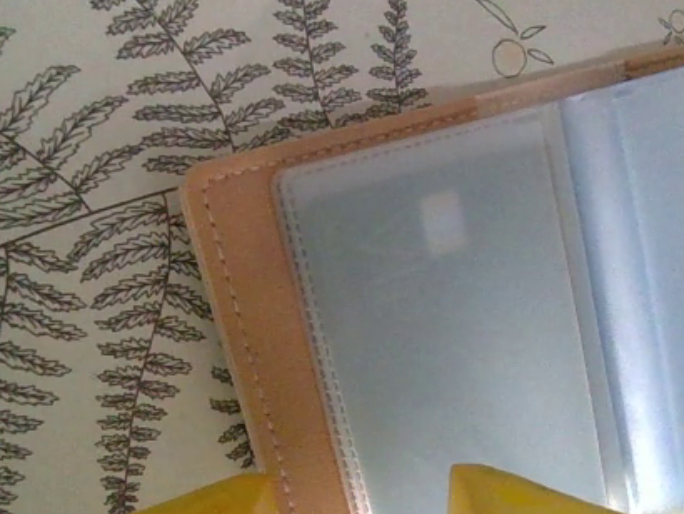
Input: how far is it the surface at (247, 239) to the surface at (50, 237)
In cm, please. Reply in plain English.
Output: Just about 3.0 cm.
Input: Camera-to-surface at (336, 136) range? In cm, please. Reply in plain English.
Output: Roughly 11.4 cm.
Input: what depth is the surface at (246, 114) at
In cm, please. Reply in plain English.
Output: Depth: 11.0 cm.
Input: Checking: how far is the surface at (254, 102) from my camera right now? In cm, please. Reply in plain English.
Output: Around 11.1 cm.
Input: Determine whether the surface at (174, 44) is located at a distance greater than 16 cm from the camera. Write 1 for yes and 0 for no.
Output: 0
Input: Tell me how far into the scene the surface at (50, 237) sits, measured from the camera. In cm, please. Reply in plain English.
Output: Its depth is about 9.9 cm.
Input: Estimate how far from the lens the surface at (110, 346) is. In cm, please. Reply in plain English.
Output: 10.3 cm.
